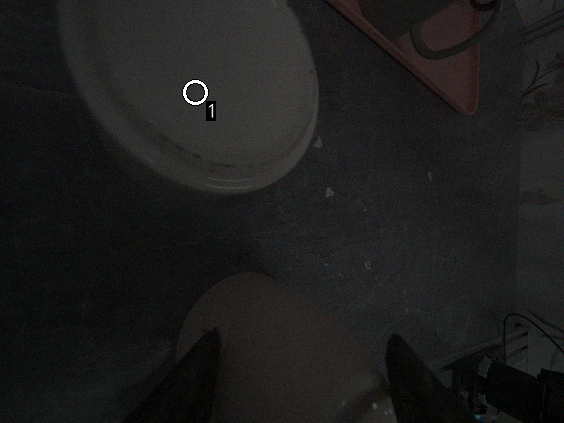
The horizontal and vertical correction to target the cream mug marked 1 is 3.1 centimetres to the left and 8.5 centimetres up.
